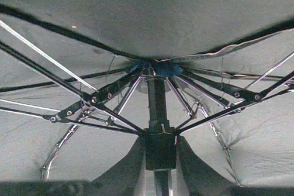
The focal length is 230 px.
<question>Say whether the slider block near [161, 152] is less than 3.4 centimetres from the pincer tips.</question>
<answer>yes</answer>
